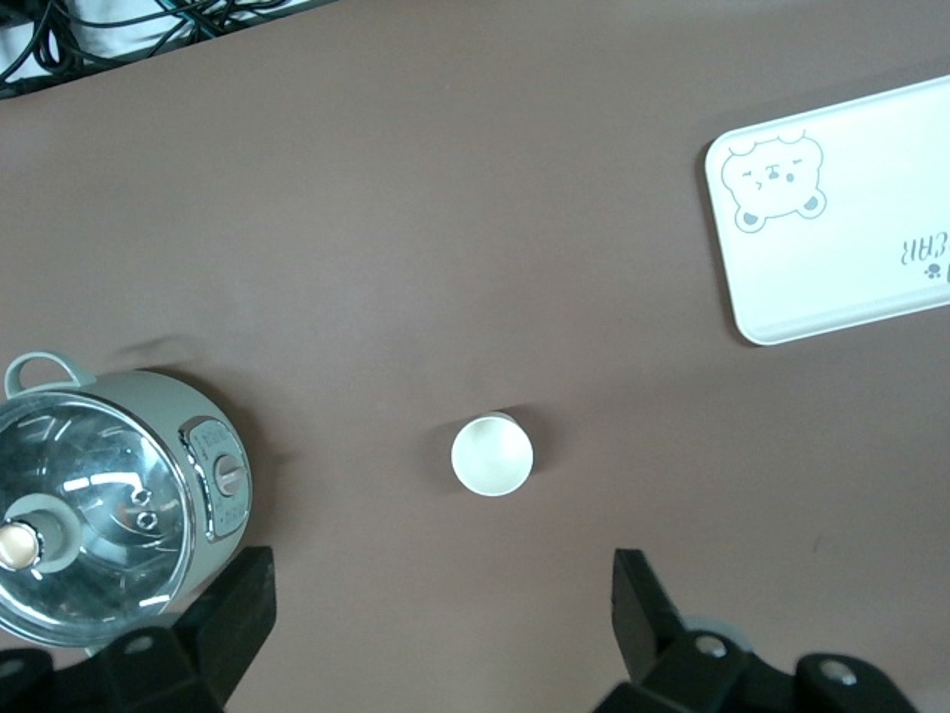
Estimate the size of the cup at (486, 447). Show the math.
Real size: about 7.6 cm
Edge pixels: (468, 423), (516, 488)
Apparent size = sqrt((516 - 468)^2 + (488 - 423)^2) = 81 px
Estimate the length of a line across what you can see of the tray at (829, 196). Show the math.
Real size: about 22.3 cm
Edge pixels: (821, 108), (870, 321)
Apparent size = sqrt((870 - 821)^2 + (321 - 108)^2) = 219 px
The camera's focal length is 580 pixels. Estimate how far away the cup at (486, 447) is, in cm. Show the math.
Distance from the camera = focal length * real size / apparent size = 580 * 7.6 / 81 = 54.4 cm
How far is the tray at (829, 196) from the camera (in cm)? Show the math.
Distance from the camera = focal length * real size / apparent size = 580 * 22.3 / 219 = 59.1 cm
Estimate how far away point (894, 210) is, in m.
0.582
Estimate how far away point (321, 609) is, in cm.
66.2
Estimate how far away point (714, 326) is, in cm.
60.6
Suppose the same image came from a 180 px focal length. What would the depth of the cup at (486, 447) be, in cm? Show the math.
Distance from the camera = focal length * real size / apparent size = 180 * 7.6 / 81 = 16.9 cm
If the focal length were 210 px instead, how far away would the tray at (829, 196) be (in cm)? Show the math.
Distance from the camera = focal length * real size / apparent size = 210 * 22.3 / 219 = 21.4 cm
